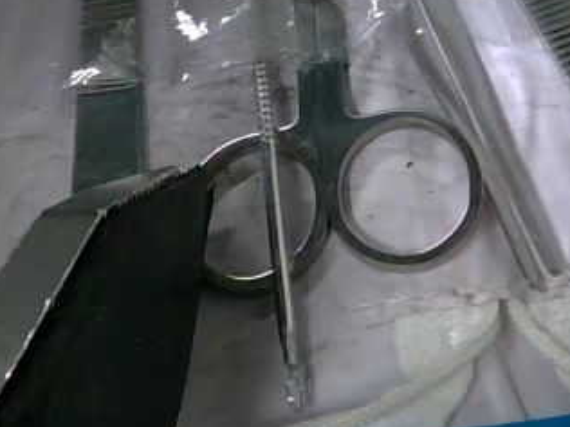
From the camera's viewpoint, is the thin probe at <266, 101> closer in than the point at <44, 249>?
no
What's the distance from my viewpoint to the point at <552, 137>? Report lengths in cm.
About 10.5cm from the camera.
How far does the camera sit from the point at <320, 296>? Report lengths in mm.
99mm or so.
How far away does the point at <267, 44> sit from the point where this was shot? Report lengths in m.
About 0.122m.
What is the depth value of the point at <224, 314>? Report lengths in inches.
Roughly 4.0in from the viewpoint.
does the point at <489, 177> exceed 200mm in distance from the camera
no
